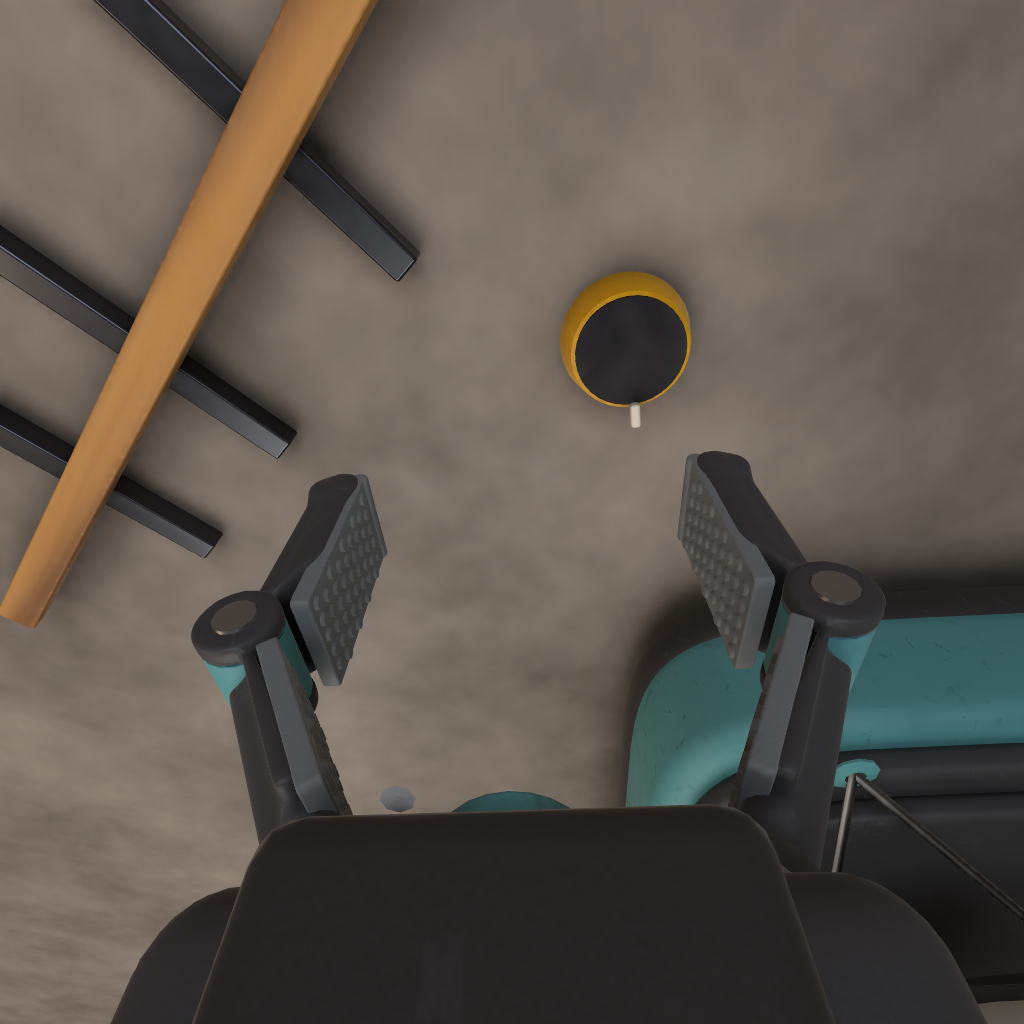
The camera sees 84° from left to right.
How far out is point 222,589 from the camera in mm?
483

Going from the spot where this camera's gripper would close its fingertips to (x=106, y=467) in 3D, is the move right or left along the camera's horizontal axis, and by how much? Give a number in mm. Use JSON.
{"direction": "left", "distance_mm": 271}

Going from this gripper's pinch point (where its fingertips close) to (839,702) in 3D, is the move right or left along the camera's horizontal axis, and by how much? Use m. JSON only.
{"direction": "right", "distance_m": 0.046}

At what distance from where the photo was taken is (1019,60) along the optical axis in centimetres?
27.9

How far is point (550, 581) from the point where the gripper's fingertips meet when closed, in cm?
34.7

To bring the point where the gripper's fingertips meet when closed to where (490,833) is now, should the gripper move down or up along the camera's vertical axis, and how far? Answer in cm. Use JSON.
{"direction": "down", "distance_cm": 1.6}

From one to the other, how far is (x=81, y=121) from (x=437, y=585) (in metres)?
0.359

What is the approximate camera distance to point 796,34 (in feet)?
0.896

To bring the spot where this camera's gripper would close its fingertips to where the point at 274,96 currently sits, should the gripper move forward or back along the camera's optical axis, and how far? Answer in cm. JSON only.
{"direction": "forward", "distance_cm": 12.5}

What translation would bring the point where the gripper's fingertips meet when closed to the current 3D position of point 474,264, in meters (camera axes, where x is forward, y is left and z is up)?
(0.197, 0.026, 0.147)

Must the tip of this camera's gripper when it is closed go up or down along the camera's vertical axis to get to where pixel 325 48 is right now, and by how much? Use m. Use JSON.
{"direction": "up", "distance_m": 0.207}

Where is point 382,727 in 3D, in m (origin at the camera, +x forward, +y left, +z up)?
(0.597, 0.135, -0.225)

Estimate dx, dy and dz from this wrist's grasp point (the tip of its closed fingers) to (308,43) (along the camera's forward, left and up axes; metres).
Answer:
(0.114, 0.093, 0.208)

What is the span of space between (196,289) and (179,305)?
1.5 cm

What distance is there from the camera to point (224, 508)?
43.5cm

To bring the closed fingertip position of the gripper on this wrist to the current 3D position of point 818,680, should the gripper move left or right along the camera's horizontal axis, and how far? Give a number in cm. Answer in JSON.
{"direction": "right", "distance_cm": 4.0}

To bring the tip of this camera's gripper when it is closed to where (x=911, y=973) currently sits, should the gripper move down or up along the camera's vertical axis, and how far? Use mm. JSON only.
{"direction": "down", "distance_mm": 32}

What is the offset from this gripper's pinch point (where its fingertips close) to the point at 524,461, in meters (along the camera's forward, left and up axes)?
(0.274, -0.005, 0.039)

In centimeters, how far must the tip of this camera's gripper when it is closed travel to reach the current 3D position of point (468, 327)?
25.0

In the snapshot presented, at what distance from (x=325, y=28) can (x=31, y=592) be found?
443 millimetres
